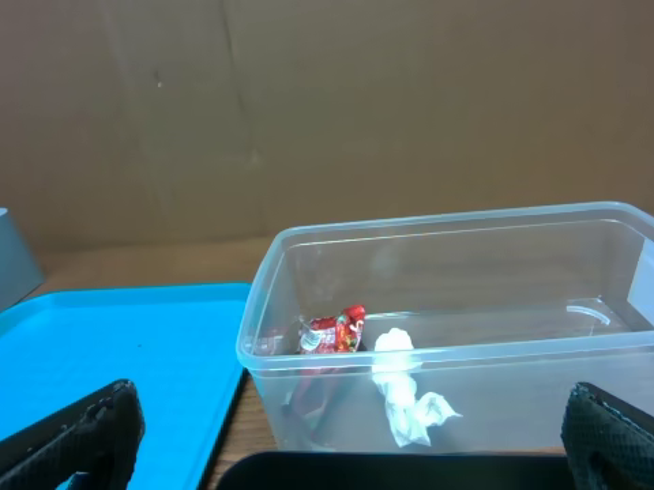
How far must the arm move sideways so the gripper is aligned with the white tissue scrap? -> 39 millimeters right
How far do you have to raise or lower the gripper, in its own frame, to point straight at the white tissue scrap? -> 145 millimeters down
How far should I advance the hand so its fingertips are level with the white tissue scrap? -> 138 millimeters
